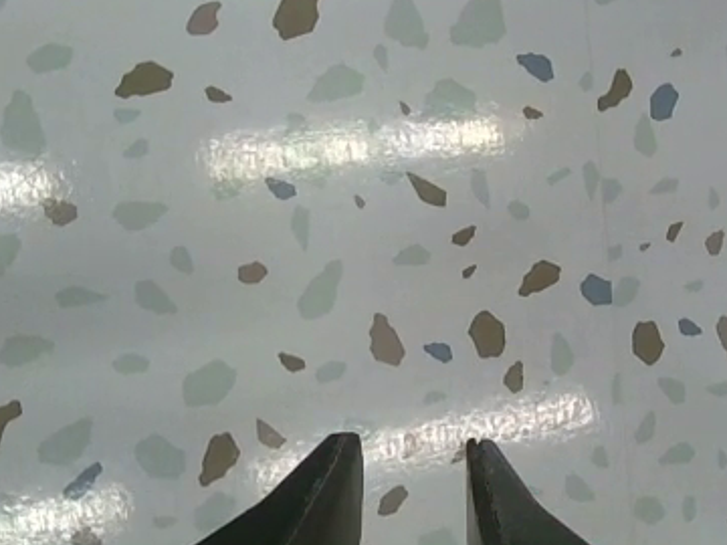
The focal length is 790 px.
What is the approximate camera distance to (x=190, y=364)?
0.286 m

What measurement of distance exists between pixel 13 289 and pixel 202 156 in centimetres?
7.6

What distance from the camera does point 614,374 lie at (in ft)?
1.034

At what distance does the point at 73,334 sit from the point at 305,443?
3.50 inches

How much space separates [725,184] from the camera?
0.319m

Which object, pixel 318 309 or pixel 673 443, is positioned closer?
pixel 318 309

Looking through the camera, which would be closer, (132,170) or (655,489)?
(132,170)

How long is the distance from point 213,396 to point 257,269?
0.158ft

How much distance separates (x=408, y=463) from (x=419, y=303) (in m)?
0.062

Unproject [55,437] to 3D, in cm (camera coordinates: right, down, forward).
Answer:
(-10.5, 5.7, 27.9)

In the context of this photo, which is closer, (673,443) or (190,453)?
(190,453)

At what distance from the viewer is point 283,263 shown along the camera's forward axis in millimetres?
289

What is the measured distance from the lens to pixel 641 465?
1.050 feet

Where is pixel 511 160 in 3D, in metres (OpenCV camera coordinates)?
(0.057, -0.043, 0.302)

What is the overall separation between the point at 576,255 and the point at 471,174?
5.4 cm

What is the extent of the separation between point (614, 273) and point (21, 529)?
0.784ft

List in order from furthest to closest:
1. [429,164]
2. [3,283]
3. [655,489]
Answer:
1. [655,489]
2. [429,164]
3. [3,283]

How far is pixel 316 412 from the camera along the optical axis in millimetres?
295

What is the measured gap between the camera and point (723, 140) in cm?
31.8

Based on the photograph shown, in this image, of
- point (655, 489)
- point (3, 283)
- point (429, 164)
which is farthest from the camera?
point (655, 489)

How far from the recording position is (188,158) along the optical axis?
0.282 meters

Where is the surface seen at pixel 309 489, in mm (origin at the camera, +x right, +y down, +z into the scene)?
(-7, 31, 111)

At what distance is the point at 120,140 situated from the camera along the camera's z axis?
0.912ft
